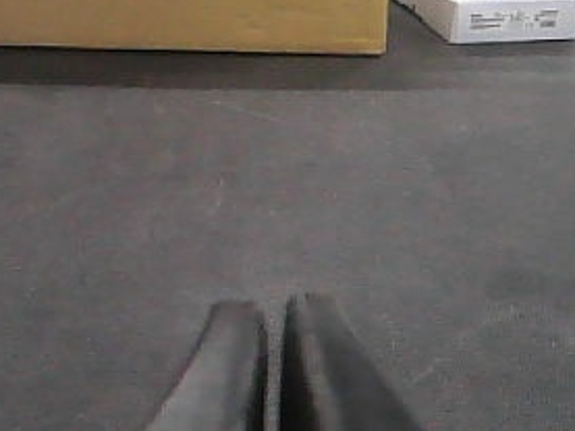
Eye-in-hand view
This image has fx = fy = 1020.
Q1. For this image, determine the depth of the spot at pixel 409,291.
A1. 54.6 cm

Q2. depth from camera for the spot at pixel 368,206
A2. 65.0 cm

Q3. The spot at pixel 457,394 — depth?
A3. 45.8 cm

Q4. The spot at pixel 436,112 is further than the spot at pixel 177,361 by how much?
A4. 34.8 cm

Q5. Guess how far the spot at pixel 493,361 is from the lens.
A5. 48.4 cm

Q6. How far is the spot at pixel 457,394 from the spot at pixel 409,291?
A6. 9.7 cm

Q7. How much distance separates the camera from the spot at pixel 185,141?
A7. 75.4 cm

